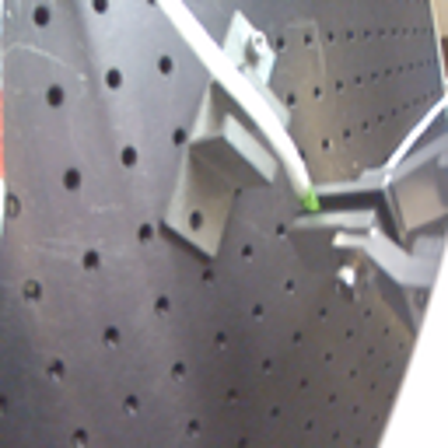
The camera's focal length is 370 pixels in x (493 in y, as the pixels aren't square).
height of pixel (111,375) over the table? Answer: 0 cm
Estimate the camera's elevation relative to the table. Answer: 14 cm
